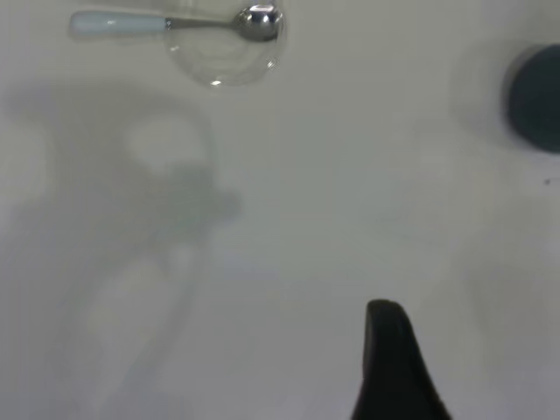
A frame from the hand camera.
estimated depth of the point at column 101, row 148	39.0 centimetres
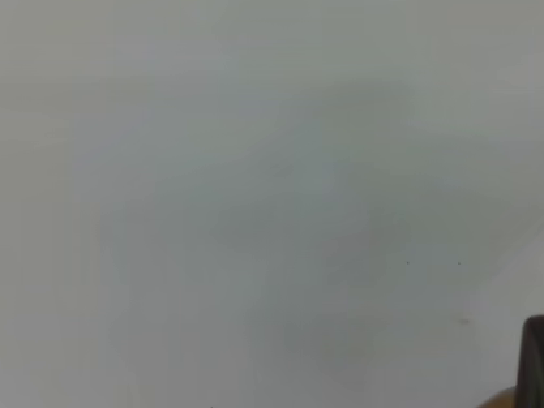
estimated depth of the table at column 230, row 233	50.9 centimetres
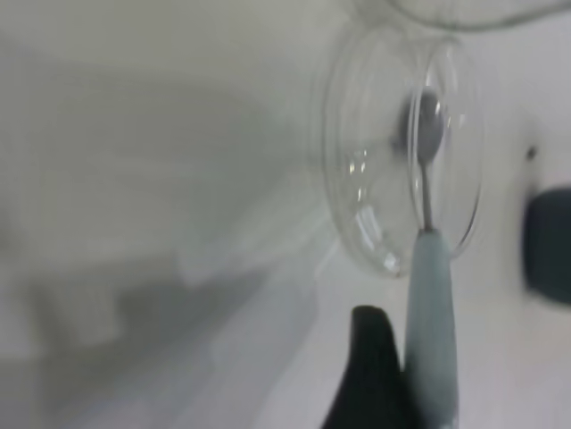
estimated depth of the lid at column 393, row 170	21.6 centimetres
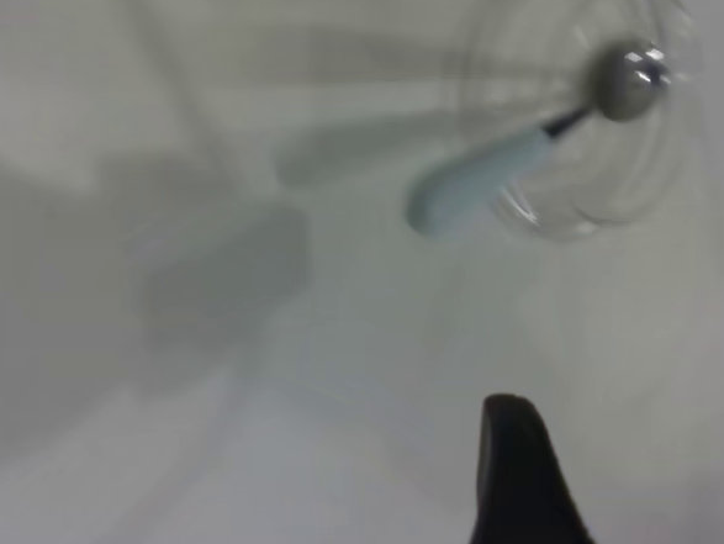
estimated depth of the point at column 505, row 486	9.2 centimetres
